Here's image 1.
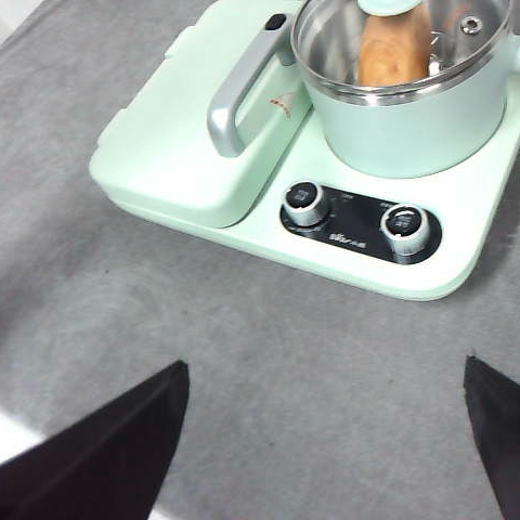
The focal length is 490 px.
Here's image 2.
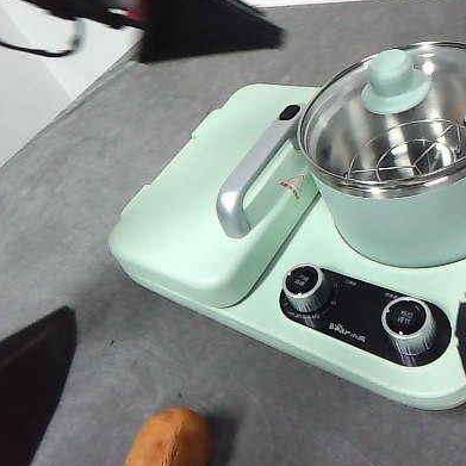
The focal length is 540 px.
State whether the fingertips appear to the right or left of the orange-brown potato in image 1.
left
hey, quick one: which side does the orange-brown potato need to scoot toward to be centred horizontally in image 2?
right
